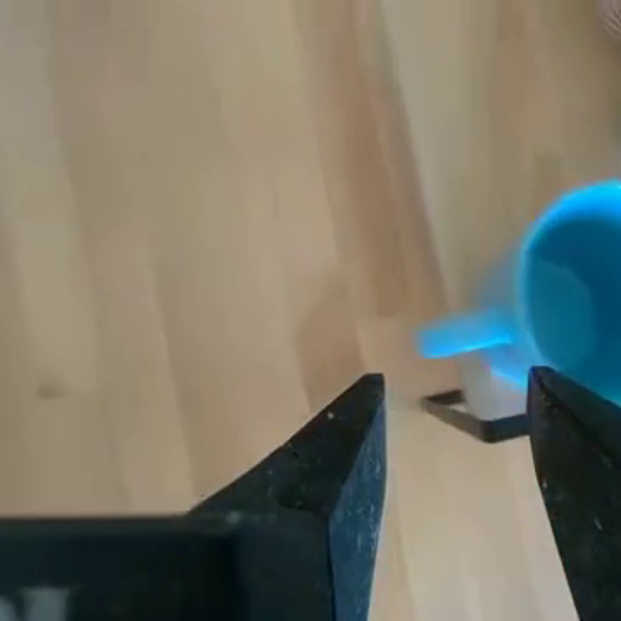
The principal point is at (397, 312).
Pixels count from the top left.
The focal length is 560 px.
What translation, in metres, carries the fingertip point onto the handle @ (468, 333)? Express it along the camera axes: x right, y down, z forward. 0.017, -0.010, 0.102
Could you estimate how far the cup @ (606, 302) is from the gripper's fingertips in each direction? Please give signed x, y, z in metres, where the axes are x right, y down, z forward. 0.093, -0.022, 0.168
